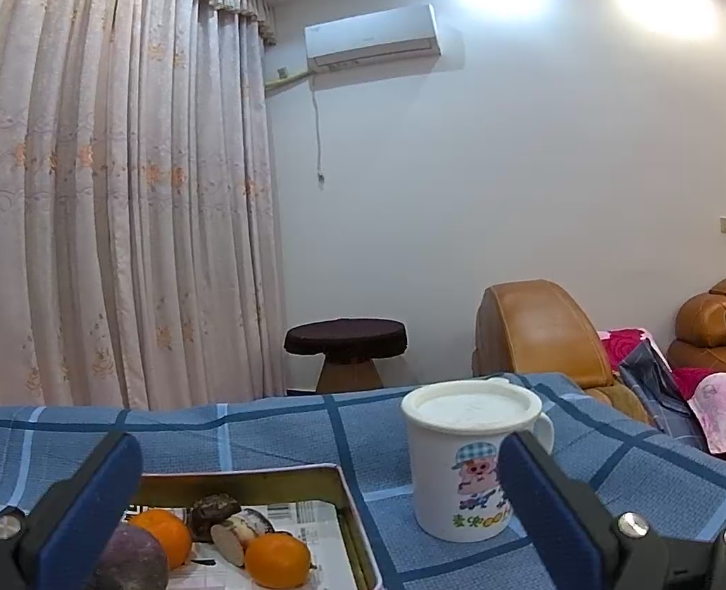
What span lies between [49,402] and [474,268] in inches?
86.70

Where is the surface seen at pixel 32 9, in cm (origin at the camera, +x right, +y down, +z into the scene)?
(-108.1, -101.0, 89.6)

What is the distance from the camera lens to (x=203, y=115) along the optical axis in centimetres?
197.5

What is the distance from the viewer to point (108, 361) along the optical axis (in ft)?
4.26

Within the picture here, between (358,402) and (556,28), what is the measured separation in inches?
107.21

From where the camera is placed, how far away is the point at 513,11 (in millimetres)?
2152

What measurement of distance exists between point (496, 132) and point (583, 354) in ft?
5.45

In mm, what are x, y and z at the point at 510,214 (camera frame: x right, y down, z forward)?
(856, -464, 2358)

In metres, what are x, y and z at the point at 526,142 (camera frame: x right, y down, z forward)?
(0.960, -0.880, 2.270)

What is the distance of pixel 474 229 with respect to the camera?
2424 mm

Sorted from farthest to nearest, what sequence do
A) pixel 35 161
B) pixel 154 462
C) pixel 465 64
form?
pixel 465 64
pixel 35 161
pixel 154 462

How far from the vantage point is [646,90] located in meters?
2.00

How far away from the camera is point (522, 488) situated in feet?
0.31

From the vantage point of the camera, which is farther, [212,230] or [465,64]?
[465,64]

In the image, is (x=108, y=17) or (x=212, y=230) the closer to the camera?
(x=108, y=17)

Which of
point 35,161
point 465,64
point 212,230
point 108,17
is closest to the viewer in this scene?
point 35,161

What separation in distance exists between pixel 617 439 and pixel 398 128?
244.5 centimetres

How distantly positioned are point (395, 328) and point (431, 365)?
550 mm

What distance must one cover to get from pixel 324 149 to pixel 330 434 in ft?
8.05

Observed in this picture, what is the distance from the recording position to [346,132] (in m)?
2.54

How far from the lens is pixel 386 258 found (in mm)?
2584

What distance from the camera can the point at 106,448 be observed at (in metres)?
0.09
